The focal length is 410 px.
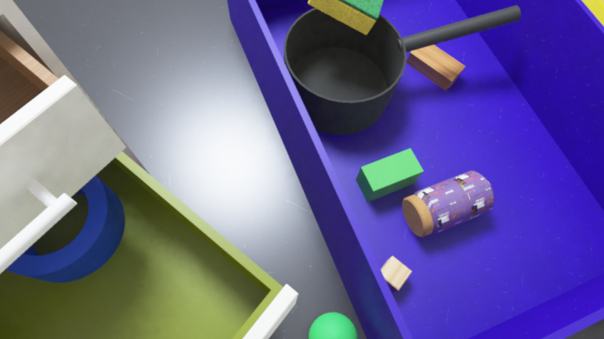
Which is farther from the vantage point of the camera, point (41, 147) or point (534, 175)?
point (534, 175)

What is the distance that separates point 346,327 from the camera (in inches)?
18.55

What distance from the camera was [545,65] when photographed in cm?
60.1

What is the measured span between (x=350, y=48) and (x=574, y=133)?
35.8 cm

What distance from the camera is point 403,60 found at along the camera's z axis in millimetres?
569

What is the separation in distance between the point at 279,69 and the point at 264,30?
57mm

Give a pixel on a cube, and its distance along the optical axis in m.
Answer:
[395,273], 0.516 m

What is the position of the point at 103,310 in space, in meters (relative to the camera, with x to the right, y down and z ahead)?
(-0.193, 0.137, 0.403)

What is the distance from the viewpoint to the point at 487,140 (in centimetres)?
62.9

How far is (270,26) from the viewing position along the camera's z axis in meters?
0.70

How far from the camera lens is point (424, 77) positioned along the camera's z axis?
671mm

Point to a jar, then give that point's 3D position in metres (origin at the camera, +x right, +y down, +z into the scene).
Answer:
(448, 204), at (0.186, 0.044, 0.523)

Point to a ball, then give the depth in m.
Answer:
[333,331], 0.464 m

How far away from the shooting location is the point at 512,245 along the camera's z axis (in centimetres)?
56.7

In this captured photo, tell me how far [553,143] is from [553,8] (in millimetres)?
200

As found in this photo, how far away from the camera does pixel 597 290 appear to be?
1.514 ft

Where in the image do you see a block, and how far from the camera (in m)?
[388,174], 0.549 m

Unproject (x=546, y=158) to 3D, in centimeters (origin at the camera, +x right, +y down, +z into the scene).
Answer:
(37.0, -1.7, 62.2)

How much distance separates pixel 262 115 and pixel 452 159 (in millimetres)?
295

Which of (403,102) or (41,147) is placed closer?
(41,147)
